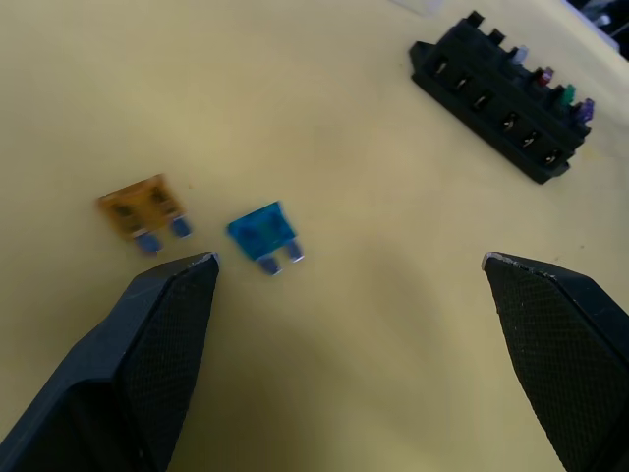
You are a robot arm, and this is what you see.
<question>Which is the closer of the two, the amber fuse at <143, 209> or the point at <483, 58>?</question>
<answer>The amber fuse at <143, 209>.</answer>
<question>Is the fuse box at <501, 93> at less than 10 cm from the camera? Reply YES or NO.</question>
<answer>NO.</answer>
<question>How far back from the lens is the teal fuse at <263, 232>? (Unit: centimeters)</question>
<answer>11.0 cm.</answer>
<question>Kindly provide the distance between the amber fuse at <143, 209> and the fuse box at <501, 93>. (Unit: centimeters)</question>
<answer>18.5 cm.</answer>
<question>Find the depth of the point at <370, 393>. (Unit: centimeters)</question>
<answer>10.5 cm.</answer>
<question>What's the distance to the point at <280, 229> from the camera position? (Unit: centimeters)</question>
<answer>11.2 cm.</answer>
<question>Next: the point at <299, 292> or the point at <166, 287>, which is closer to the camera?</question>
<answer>The point at <166, 287>.</answer>
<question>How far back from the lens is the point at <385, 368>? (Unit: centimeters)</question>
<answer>11.0 cm.</answer>
